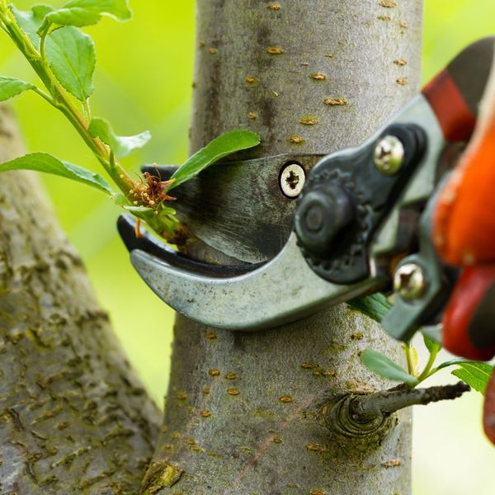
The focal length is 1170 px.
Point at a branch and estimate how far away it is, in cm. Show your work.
Position in the image: (401, 400)
Opposite edges: (350, 410), (469, 387)
Span in the image = √((469 - 350)² + (410 - 387)²) = 121 px
Real span ≈ 3.4 cm
Distance = focal length × real span / span in the image = 1170 × 3.4 / 121 = 32.9 cm
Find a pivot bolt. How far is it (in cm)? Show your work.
Position in the image: (322, 218)
Opposite edges: (308, 251), (337, 184)
Span in the image = √((337 - 308)² + (251 - 184)²) = 73 px
Real span ≈ 1.9 cm
Distance = focal length × real span / span in the image = 1170 × 1.9 / 73 = 30.5 cm
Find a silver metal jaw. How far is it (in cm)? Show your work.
Position in the image: (289, 266)
Opposite edges: (186, 315), (436, 172)
Span in the image = √((436 - 186)² + (315 - 172)²) = 288 px
Real span ≈ 8.1 cm
Distance = focal length × real span / span in the image = 1170 × 8.1 / 288 = 32.9 cm
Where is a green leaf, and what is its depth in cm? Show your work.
Position in the image: (214, 153)
Opposite edges: (168, 188), (252, 132)
Span in the image = √((252 - 168)² + (188 - 132)²) = 101 px
Real span ≈ 3.0 cm
Distance = focal length × real span / span in the image = 1170 × 3.0 / 101 = 34.8 cm
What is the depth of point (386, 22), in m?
0.364
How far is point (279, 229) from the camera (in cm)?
34.4
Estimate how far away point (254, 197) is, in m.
0.347
